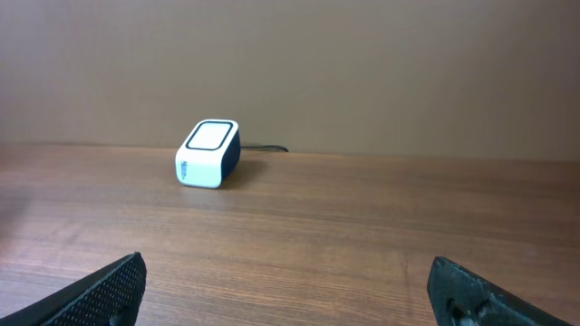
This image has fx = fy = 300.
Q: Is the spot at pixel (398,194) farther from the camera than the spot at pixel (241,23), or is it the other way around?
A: the spot at pixel (241,23)
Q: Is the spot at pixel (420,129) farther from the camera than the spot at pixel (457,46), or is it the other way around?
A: the spot at pixel (420,129)
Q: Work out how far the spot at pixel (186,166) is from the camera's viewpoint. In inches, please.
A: 19.9 inches
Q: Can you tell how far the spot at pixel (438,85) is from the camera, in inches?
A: 20.9 inches
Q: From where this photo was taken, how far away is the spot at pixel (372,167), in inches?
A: 22.0 inches
